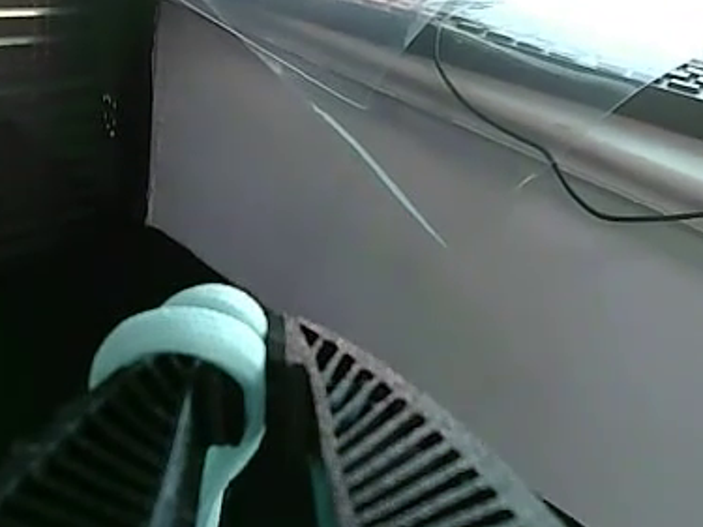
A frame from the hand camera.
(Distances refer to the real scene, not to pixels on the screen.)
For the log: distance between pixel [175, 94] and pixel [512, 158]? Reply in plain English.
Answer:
Estimated: 31.2 centimeters.
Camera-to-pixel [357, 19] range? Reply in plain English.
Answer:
About 50.8 centimeters.
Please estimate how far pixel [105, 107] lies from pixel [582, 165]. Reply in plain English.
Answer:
My estimate is 41.9 centimeters.
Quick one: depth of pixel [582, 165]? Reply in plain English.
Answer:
Pixel [582, 165] sits about 46.6 centimeters away.
